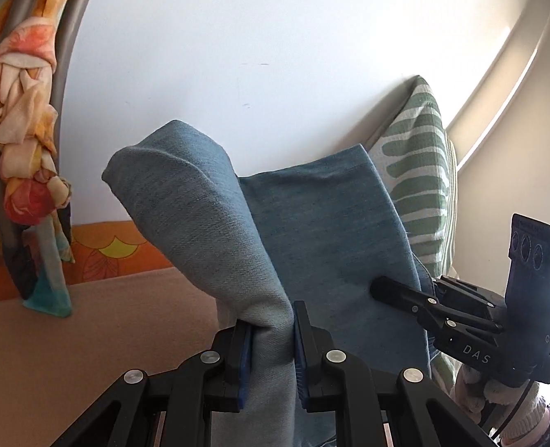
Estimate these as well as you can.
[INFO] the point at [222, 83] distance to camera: 237 millimeters
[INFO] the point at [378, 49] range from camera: 307 millimeters
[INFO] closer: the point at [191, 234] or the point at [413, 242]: the point at [191, 234]
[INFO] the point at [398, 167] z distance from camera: 446 millimeters
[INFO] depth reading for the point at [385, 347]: 168 millimeters
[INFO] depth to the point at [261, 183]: 188 millimeters
